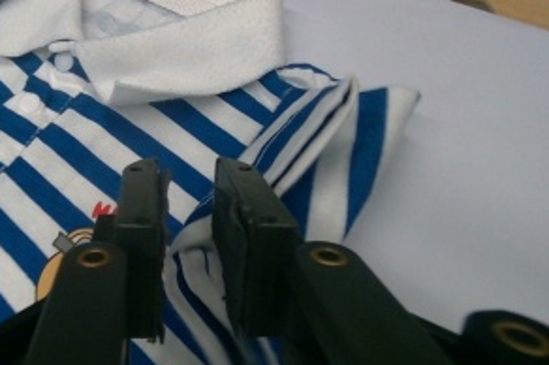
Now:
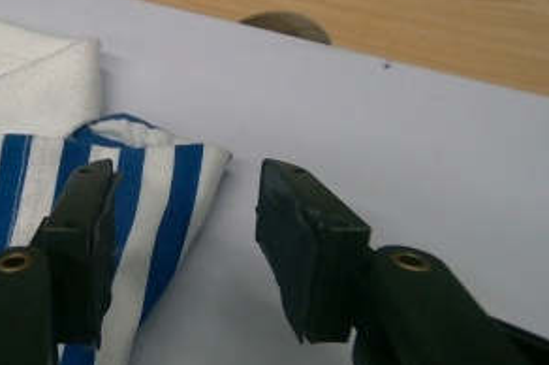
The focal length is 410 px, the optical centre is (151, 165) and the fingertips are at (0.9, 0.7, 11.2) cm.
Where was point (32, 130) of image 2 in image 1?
[223, 69]
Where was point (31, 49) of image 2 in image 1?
out of view
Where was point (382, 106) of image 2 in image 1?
out of view
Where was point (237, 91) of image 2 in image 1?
[413, 53]
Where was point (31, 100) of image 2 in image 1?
[223, 40]
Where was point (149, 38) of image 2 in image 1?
out of view
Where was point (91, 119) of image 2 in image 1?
[278, 65]
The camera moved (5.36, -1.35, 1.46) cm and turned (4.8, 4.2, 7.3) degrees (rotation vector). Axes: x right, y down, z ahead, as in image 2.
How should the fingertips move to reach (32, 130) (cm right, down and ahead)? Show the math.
Same point in image 1: (223, 69)
Lens distortion: small
Corrected for the turn = (223, 69) rotated by (-4.8, -4.2, -7.3) degrees = (181, 99)
Disparity in x = 181 − 32 = 149 px
Pixels from centre = 181 − 151 = 30 px
Depth = (focal length × move right − pixels from centre × move ahead) / disparity = (410 × 5.36 − 30 × 1.46) / 149 = (2197.6 − 43.8) / 149 = 2153.8 / 149 = 14.5 cm
Right of the camera = (x − centre x) × depth / focal length = (32 − 151) × 14.5 / 410 = -4.2 cm
Down from the camera = (y − centre y) × depth / focal length = (130 − 165) × 14.5 / 410 = -1.2 cm
Offset = (right, down, depth) − fingertips = (-4.2, -1.2, 14.5) − (0.9, 0.7, 11.2) = (-5.1, -1.9, 3.3) cm
Is that point where the fingertips would close? no
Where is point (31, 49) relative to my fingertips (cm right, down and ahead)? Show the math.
Same point in image 1: out of view, so can't triangulate
Depth ≈ 16.9 cm
Right of the camera = (x − centre x) × depth / focal length = (31 − 151) × 16.9 / 410 = -4.9 cm
Down from the camera = (y − centre y) × depth / focal length = (49 − 165) × 16.9 / 410 = -4.8 cm
Offset = (right, down, depth) − fingertips = (-4.9, -4.8, 16.9) − (0.9, 0.7, 11.2) = (-5.8, -5.5, 5.7) cm
Is that point where the fingertips would close? no
